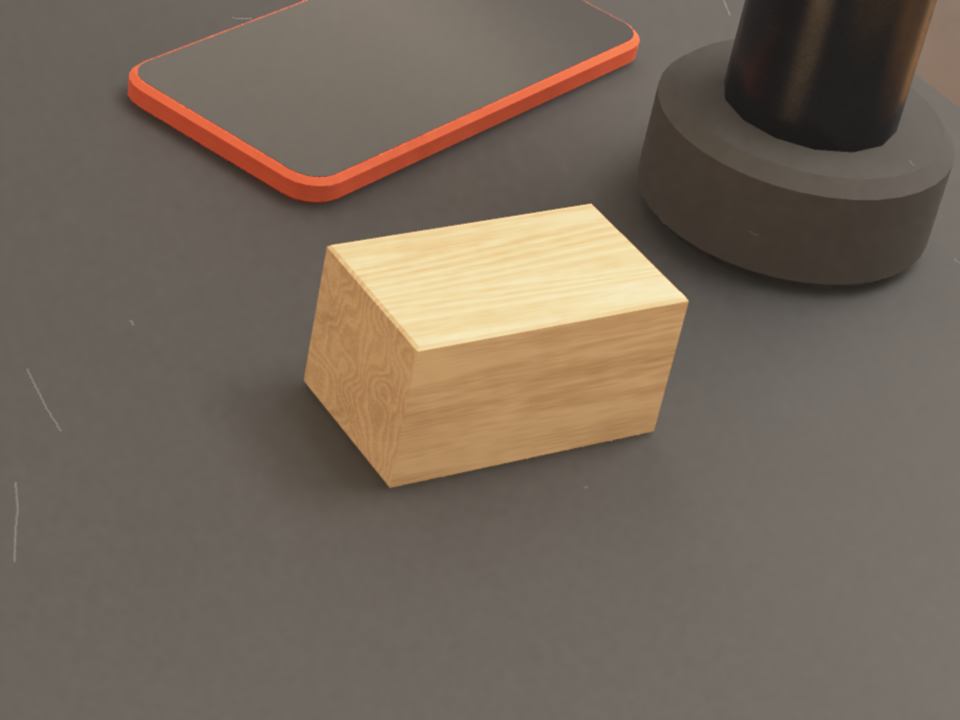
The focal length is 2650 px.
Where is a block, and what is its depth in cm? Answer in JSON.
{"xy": [491, 342], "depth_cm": 59.9}
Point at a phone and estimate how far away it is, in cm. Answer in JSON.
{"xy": [372, 82], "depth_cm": 75.1}
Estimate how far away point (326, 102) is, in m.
0.737
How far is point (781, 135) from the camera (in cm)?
70.9
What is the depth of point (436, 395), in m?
0.600
